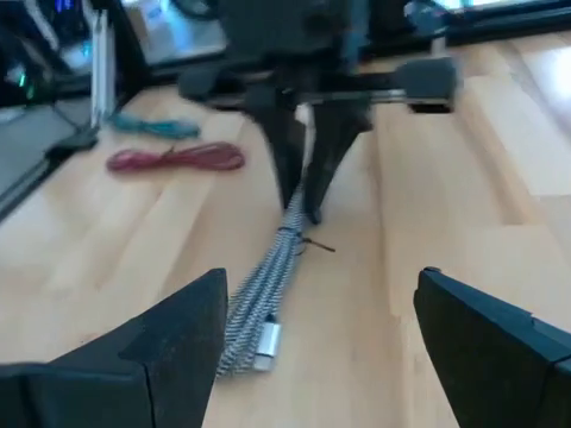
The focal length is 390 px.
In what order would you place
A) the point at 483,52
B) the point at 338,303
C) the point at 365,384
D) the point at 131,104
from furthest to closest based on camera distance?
the point at 131,104 → the point at 483,52 → the point at 338,303 → the point at 365,384

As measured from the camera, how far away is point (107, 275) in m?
0.263

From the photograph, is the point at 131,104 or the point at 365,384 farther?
the point at 131,104

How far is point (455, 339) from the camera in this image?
8.5cm

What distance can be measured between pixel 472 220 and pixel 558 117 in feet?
0.497

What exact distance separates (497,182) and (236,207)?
186 millimetres

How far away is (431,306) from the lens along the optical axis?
0.096m

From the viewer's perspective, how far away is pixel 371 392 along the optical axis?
6.63 inches

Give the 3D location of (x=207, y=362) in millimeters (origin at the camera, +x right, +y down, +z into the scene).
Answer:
(-18, 33, 87)

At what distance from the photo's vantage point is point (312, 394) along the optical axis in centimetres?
17.3

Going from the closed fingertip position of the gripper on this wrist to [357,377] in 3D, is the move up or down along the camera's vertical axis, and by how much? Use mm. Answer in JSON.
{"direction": "down", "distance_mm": 55}

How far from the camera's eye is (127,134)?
0.447 metres

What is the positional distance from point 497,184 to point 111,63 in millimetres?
482

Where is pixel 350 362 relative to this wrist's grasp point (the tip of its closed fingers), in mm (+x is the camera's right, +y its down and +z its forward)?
(19, 51, 72)

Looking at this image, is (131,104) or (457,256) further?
(131,104)

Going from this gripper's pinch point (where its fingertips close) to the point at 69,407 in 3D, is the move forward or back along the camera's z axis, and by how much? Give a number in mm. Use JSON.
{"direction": "back", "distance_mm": 68}

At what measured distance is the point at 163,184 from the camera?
34.2 centimetres

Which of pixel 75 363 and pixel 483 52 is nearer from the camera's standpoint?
pixel 75 363

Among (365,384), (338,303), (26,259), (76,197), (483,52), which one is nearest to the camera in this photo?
(365,384)

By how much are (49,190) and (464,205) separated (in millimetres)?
368

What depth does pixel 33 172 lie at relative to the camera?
0.420 meters

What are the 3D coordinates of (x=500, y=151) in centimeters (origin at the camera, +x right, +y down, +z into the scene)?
(16.1, -4.7, 28.8)

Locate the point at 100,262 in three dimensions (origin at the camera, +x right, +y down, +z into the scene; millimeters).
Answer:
(-131, 34, 275)

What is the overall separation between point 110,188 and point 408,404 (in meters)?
0.307

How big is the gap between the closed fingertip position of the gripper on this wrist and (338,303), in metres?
0.105

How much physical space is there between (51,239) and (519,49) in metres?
0.507

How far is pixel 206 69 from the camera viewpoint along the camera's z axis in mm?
253
